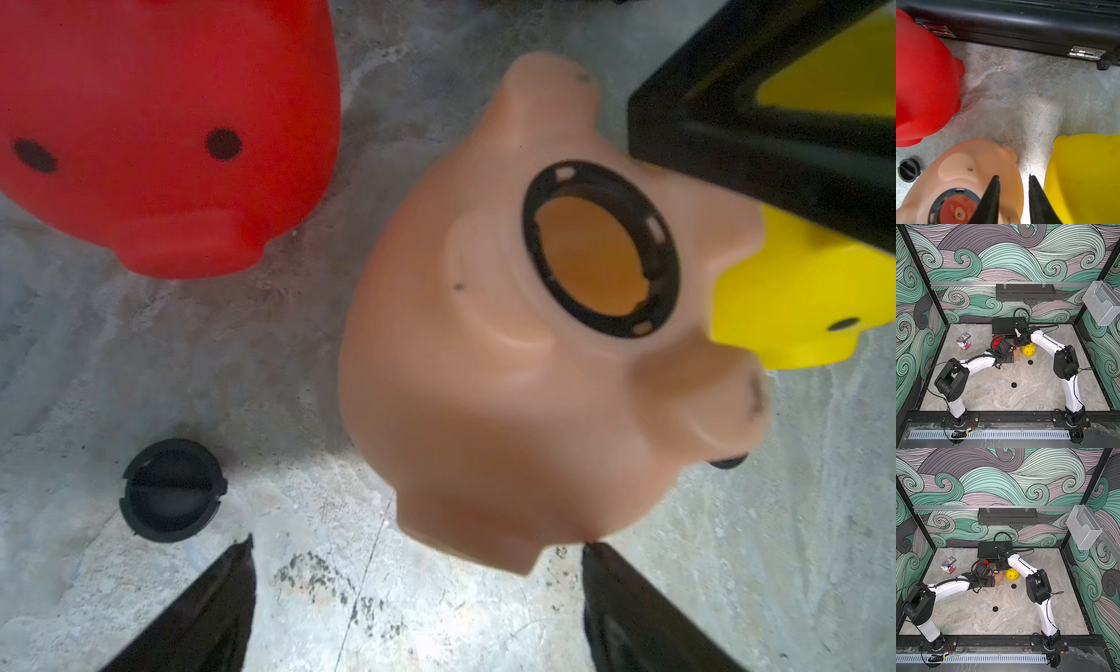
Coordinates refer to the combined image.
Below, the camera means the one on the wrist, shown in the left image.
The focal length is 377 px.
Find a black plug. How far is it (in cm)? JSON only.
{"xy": [172, 488], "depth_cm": 14.4}
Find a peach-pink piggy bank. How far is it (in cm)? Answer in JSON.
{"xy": [527, 378], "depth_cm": 7.5}
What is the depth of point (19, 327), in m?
0.144
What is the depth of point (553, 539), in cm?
8.7
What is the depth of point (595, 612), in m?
0.087
